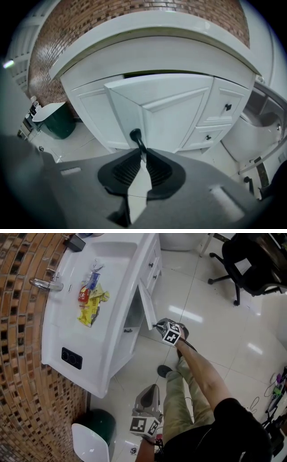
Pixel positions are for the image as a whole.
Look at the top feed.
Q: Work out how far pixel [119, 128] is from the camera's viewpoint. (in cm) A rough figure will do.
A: 34 cm
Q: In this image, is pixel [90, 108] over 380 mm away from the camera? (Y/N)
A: N
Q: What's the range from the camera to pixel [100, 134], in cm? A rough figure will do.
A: 40 cm
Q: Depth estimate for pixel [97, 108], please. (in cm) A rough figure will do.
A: 27 cm
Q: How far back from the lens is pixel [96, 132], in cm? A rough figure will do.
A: 40 cm
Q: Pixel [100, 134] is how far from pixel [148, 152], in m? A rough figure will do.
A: 0.44 m
